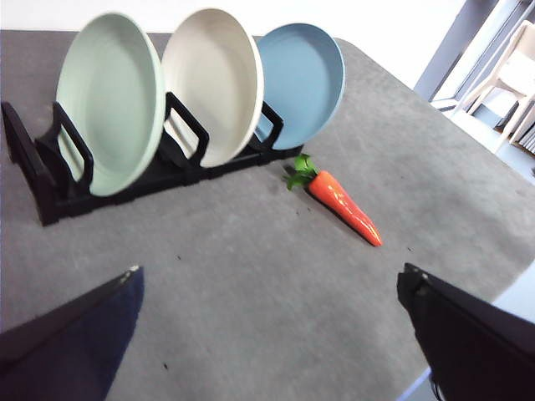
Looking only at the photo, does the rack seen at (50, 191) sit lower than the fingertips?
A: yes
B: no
B
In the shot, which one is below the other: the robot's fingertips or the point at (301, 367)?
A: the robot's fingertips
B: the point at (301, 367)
B
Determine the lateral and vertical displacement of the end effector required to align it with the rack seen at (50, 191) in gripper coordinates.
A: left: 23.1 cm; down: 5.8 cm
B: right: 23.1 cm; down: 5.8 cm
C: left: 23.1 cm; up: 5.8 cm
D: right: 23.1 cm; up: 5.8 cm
A
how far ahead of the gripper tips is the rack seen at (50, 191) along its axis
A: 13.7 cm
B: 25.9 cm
B
